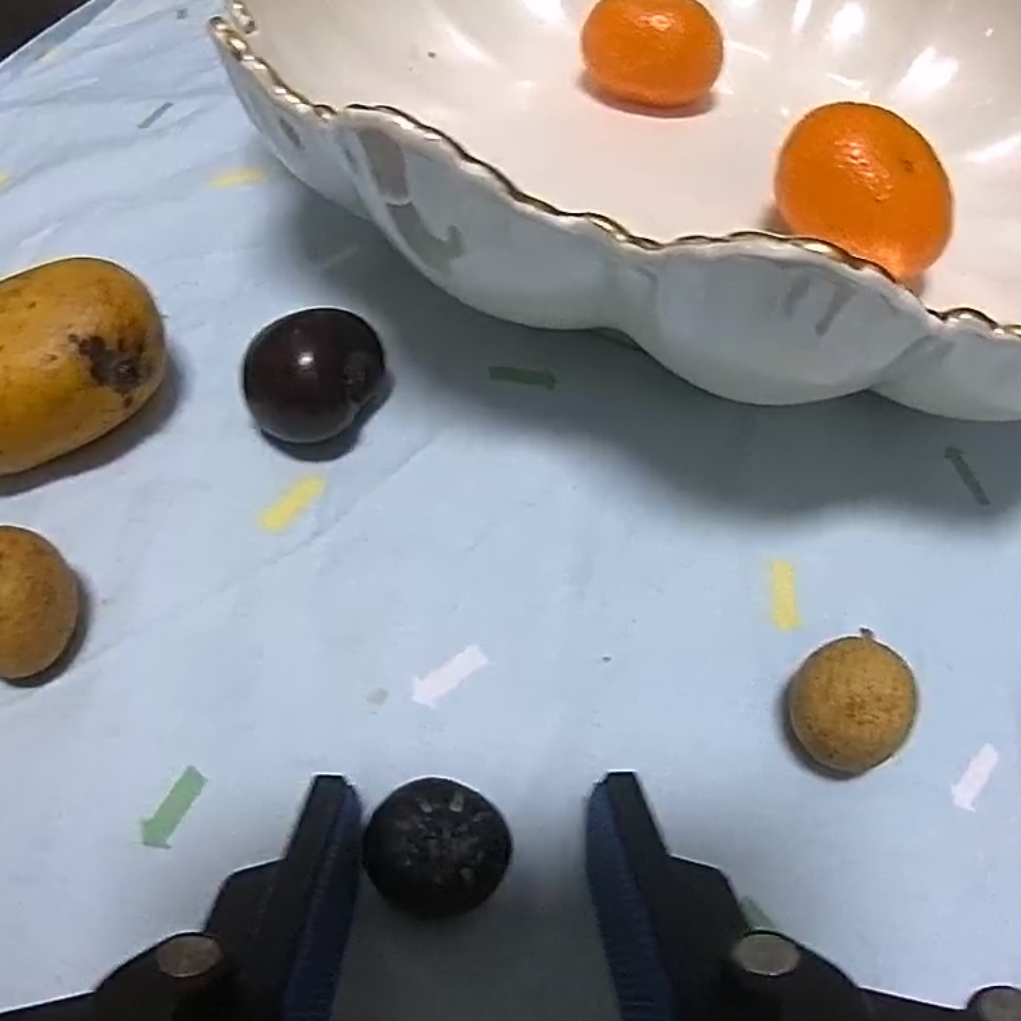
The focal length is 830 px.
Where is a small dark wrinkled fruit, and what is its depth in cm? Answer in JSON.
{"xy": [433, 842], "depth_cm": 11.2}
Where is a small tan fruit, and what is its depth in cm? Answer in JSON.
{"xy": [14, 604], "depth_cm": 12.5}
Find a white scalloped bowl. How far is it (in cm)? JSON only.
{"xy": [403, 62], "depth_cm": 22.9}
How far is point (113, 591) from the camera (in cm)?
14.7
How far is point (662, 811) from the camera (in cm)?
12.5
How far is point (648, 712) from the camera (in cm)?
13.4
